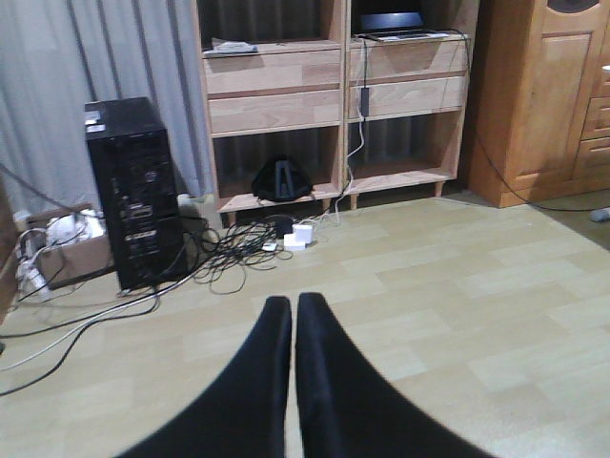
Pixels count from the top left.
Input: What's the z-distance of pixel 514,107 from the camera? A rough figure will do.
Output: 2.0 meters
Input: What's the z-distance of pixel 119,168 from the camera? A rough figure will do.
Output: 1.5 meters
Input: Which is at a greater distance from the camera, pixel 321,140 or pixel 40,306?
Output: Pixel 321,140
Input: How far does the camera sit from pixel 433,21? A rough figure will do.
Output: 2.3 meters
